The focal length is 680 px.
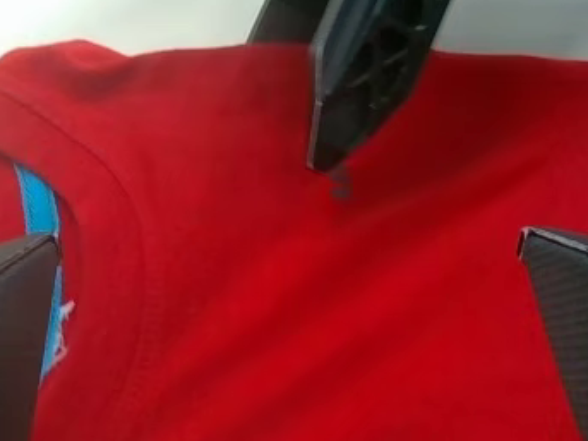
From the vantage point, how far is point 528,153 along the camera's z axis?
0.670 ft

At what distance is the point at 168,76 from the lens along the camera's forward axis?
0.225m

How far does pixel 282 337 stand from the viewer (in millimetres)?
178

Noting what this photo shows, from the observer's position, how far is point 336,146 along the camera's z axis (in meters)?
0.180

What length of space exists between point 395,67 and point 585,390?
0.099 m

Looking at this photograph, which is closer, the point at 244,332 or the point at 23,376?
the point at 23,376

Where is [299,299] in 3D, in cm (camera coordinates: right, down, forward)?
(0.1, 2.1, 18.3)

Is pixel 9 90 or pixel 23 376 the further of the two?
pixel 9 90

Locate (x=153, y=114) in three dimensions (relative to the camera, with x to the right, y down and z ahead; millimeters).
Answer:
(-46, -35, 218)

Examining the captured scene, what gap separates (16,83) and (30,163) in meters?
0.036

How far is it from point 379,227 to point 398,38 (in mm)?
54

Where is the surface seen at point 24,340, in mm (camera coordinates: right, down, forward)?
(-34, 15, 82)

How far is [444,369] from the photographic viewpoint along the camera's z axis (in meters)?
0.172

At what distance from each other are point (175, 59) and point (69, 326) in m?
0.100

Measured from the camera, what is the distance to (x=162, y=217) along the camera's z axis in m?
0.196

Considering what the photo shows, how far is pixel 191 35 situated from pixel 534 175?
0.475 ft

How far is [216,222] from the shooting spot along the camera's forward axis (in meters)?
0.197

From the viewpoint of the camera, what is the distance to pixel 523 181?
0.199 meters

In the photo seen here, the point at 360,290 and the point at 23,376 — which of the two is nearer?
the point at 23,376

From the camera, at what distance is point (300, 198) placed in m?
0.201

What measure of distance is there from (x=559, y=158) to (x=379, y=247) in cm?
6.0
